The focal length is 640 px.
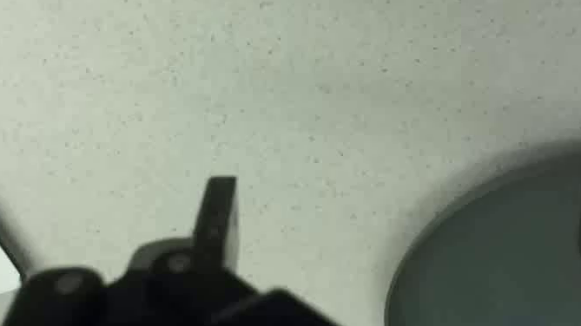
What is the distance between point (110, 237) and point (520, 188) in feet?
0.94

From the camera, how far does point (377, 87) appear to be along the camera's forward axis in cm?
38.2

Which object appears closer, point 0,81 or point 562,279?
point 0,81

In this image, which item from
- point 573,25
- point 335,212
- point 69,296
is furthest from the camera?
point 335,212

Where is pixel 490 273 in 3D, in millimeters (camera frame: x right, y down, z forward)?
(138, 76, 450)

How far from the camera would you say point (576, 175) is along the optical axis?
0.40 m

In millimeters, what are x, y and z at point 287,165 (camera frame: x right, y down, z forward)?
(-2, 1, 420)

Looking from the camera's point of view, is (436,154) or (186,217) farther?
(186,217)

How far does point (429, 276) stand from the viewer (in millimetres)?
452

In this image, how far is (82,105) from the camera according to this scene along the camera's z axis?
409mm

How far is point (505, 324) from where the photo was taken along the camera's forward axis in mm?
473

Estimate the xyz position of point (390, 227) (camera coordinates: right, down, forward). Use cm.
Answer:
(6.8, 4.4, 44.1)

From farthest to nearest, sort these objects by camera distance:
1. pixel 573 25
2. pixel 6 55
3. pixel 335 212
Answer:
pixel 335 212, pixel 6 55, pixel 573 25

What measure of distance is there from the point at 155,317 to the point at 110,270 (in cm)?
39.6

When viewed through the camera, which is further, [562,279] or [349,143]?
[562,279]

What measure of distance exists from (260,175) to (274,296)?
1.076ft

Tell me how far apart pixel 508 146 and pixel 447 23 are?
92 millimetres

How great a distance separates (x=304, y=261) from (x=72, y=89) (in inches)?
7.87

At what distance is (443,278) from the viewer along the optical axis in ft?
1.49

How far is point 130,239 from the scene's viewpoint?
0.47 meters

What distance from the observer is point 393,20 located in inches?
14.07

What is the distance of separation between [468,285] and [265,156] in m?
0.17

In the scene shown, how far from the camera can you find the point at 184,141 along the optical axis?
1.369 feet
